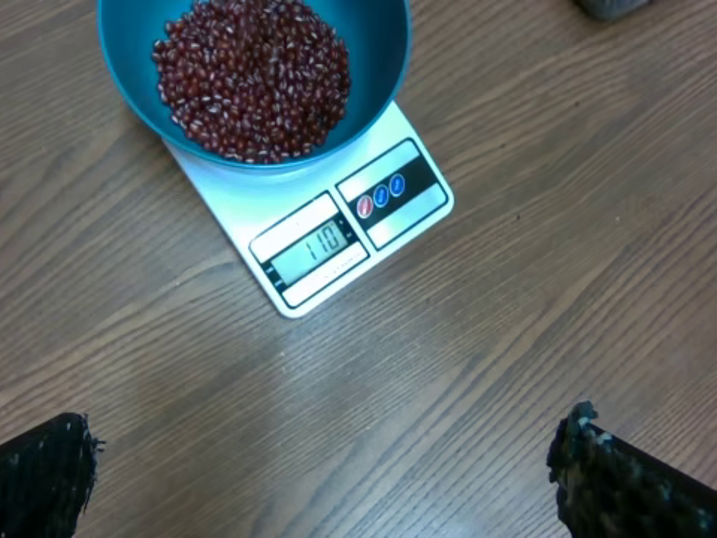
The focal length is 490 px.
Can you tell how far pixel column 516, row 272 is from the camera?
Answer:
37.9 cm from the camera.
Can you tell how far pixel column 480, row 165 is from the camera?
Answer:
38.3 cm from the camera.
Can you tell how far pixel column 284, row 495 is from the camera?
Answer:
32.7 cm from the camera.
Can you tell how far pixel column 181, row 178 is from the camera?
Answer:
33.8 cm from the camera.
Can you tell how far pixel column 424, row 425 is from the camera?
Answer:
35.2 cm from the camera.
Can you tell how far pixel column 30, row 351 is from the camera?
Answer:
30.6 cm from the camera.
